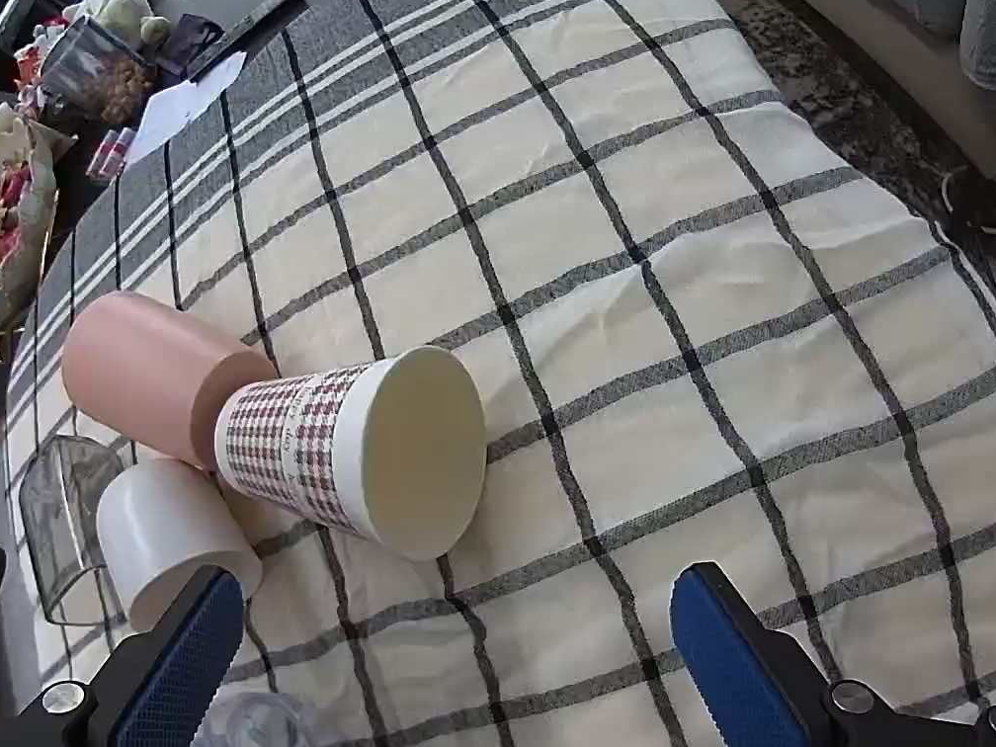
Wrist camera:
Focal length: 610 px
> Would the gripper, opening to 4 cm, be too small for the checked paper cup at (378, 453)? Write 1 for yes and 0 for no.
1
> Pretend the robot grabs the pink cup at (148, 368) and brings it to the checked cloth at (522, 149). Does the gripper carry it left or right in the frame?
right
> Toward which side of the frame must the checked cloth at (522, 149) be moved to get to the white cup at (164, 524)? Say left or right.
left
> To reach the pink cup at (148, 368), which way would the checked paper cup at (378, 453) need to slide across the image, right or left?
left
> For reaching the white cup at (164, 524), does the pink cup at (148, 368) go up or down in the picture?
down
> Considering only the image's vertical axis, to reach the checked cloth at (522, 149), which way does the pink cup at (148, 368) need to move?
up
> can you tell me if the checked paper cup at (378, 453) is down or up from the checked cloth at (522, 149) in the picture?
down
